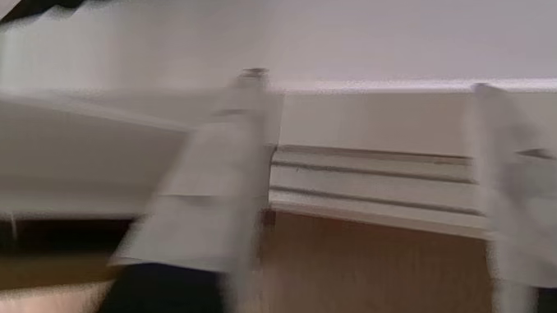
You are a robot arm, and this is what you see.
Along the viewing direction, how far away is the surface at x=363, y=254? about 876mm
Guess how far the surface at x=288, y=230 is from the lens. about 975mm
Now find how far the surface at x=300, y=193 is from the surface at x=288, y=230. about 117mm
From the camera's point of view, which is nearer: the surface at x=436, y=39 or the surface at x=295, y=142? the surface at x=436, y=39
